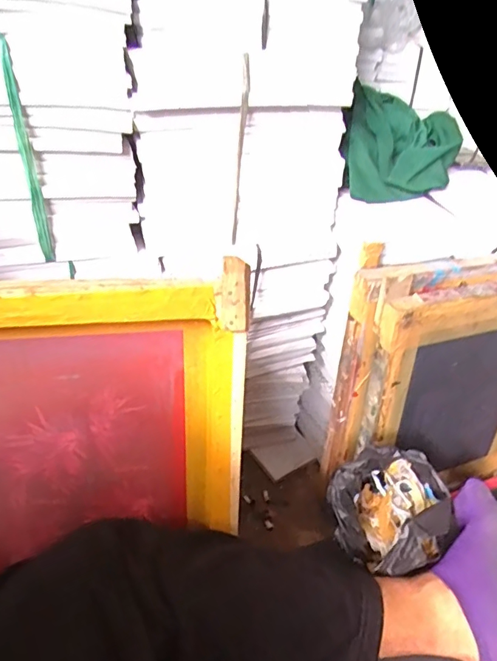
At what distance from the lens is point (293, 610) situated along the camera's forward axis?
532 millimetres

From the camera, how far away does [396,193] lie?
0.725 m

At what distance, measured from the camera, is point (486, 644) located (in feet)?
1.818

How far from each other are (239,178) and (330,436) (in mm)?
438

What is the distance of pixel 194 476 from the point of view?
1.908 ft

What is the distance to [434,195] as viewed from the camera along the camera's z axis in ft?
2.391

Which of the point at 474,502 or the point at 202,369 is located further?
the point at 474,502

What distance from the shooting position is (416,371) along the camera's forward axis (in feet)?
2.319

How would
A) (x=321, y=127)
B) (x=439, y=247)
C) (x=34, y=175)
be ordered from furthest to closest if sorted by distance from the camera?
(x=439, y=247), (x=321, y=127), (x=34, y=175)

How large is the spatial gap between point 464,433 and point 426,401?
0.525ft

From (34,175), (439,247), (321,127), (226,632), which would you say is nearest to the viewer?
(226,632)

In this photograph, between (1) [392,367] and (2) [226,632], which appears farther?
(1) [392,367]

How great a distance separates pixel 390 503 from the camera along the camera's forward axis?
2.173ft

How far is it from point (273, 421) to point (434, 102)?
2.193 feet

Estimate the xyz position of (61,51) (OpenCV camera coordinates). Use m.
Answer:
(-0.201, -0.300, 0.517)

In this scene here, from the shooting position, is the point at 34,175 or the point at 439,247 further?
the point at 439,247

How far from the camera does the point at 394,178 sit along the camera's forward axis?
2.287 ft

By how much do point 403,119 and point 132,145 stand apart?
1.423ft

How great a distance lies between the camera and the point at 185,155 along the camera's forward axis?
614 mm

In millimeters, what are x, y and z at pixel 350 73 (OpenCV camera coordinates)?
(131, -331, 612)

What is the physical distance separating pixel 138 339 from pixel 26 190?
0.243 metres

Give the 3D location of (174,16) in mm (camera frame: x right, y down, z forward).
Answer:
(-84, -357, 545)

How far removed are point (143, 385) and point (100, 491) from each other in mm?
144
